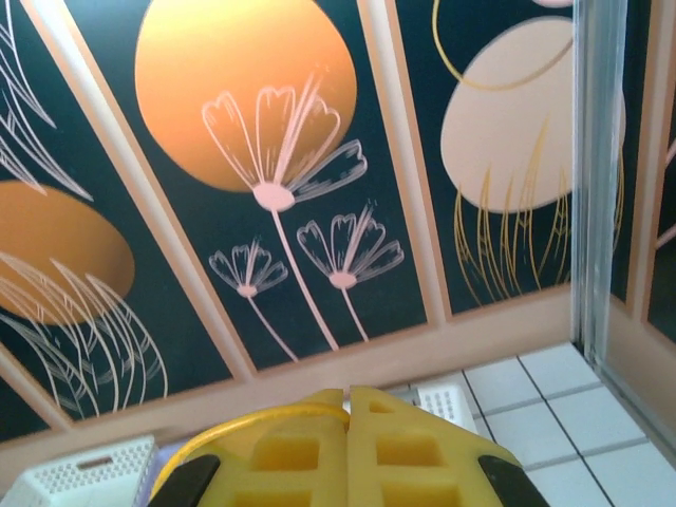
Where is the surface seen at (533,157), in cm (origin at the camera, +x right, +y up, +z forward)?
(27.8, 14.2, 58.7)

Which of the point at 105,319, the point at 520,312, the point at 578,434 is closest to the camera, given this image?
the point at 578,434

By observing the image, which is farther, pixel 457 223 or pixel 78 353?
pixel 78 353

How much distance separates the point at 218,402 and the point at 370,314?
0.33 m

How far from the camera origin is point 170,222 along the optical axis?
58.1 cm

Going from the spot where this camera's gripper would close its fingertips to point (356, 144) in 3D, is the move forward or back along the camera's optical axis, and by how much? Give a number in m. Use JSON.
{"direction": "forward", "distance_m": 0.460}

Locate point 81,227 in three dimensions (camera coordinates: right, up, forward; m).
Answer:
(-0.353, 0.042, 0.571)

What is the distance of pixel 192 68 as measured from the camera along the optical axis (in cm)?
48.9

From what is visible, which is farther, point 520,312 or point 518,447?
point 520,312

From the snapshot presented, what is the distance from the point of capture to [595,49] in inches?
19.91

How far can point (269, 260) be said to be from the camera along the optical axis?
0.62m

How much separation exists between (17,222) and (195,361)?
0.33m

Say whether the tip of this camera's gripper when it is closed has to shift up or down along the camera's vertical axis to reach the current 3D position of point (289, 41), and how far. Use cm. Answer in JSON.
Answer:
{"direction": "up", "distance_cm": 28.7}

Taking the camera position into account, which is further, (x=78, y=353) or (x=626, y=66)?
(x=78, y=353)

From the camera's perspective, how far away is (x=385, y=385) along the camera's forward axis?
2.486ft

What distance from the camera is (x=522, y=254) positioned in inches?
26.13

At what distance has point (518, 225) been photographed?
2.094ft

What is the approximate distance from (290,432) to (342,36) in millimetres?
508

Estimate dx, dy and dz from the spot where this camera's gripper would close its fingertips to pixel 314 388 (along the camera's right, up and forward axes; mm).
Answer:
(-44, -198, 651)

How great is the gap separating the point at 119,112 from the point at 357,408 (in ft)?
1.78

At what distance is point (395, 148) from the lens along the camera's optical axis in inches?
22.10

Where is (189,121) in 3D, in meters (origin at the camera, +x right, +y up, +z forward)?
(-0.185, 0.170, 0.518)

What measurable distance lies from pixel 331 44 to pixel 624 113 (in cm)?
37.7

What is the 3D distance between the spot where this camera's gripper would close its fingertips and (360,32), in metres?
0.50

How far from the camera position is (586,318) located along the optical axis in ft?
2.35

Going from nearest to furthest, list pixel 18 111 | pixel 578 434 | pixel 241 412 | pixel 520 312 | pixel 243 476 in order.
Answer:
pixel 243 476, pixel 18 111, pixel 578 434, pixel 520 312, pixel 241 412

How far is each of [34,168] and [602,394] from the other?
34.11 inches
